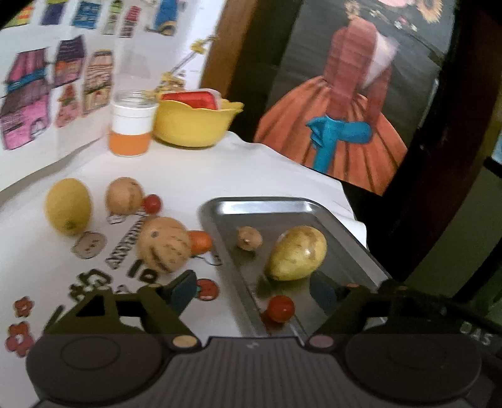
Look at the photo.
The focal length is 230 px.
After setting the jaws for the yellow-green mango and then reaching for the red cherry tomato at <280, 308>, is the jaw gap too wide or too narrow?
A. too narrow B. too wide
B
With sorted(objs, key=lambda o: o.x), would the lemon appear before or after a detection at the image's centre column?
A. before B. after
A
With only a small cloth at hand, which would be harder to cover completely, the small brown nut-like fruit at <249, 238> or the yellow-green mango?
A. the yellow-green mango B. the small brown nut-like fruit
A
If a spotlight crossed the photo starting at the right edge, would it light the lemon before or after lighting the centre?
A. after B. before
A
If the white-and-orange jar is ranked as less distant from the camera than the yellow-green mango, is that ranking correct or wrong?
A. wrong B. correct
A
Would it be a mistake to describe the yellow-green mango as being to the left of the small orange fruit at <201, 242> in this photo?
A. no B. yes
B
